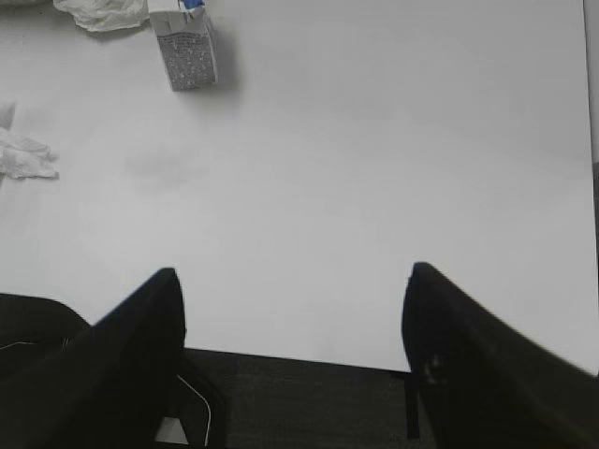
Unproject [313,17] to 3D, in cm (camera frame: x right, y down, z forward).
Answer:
(1.1, -17.4, 42.3)

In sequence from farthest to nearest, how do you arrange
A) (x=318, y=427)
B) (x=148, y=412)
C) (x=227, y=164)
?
(x=318, y=427) → (x=227, y=164) → (x=148, y=412)

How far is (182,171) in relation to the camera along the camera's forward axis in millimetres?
376

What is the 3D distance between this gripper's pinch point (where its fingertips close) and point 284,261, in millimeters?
246

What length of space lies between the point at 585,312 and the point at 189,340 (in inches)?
12.54

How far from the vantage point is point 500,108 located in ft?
1.377

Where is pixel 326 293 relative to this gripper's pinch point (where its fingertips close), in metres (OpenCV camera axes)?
(0.021, 0.042, 0.241)

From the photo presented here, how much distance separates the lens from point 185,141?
1.255ft

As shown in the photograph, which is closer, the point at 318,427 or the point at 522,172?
the point at 522,172

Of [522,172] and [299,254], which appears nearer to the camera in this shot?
[299,254]

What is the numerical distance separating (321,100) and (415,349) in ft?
1.043

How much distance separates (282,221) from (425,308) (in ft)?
0.892

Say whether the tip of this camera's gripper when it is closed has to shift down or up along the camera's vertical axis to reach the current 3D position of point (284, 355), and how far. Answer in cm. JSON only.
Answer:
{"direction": "down", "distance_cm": 8.6}

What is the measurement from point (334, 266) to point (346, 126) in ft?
0.402

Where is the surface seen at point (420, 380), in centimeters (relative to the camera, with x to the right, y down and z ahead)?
(2.8, 4.1, 11.0)

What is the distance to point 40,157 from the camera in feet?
1.188

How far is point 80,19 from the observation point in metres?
0.374

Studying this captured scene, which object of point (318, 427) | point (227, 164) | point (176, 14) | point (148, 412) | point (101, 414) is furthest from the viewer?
point (318, 427)

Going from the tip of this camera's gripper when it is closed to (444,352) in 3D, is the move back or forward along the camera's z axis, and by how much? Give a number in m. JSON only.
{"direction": "back", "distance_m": 0.024}

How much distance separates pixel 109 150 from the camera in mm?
374

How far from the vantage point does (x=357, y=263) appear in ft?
1.218

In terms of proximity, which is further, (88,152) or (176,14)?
(88,152)

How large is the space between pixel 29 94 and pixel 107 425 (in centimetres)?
38.2

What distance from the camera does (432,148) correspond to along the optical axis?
404 mm

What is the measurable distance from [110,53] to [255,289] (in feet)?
0.772

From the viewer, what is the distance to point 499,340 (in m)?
0.084

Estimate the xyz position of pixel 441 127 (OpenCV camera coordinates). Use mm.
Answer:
(124, -71, 409)
